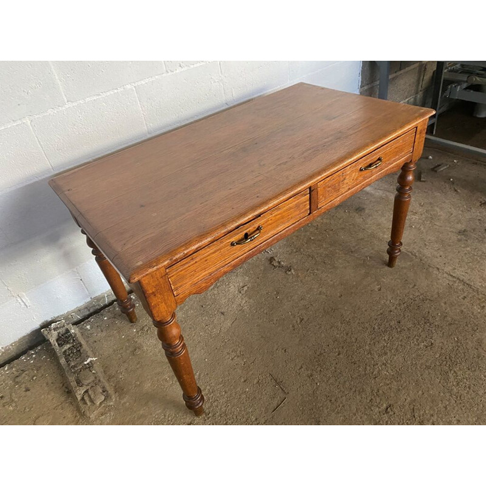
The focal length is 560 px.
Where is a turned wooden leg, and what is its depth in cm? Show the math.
Pixel: (401, 211)
Edge pixels: (390, 267), (408, 163)
Apparent size = √((408 - 390)² + (267 - 163)²) = 106 px
Physical size ≈ 41.7 cm
Distance = focal length × physical size / apparent size = 560 × 41.7 / 106 = 220.3 cm
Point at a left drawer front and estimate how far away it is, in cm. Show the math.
Pixel: (230, 251)
Edge pixels: (171, 283), (308, 199)
Apparent size = √((308 - 171)² + (283 - 199)²) = 161 px
Physical size ≈ 47.4 cm
Distance = focal length × physical size / apparent size = 560 × 47.4 / 161 = 164.9 cm
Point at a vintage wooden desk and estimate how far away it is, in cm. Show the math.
Pixel: (234, 195)
Edge pixels: (98, 259), (432, 110)
Apparent size = √((432 - 98)² + (259 - 110)²) = 366 px
Physical size ≈ 116.7 cm
Distance = focal length × physical size / apparent size = 560 × 116.7 / 366 = 178.6 cm
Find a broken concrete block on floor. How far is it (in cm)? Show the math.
Pixel: (79, 369)
Edge pixels: (56, 323), (102, 413)
Apparent size = √((102 - 56)² + (413 - 323)²) = 101 px
Physical size ≈ 37.9 cm
Distance = focal length × physical size / apparent size = 560 × 37.9 / 101 = 210.1 cm
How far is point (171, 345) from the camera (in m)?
1.692
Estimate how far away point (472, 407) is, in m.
1.877
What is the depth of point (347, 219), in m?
2.758
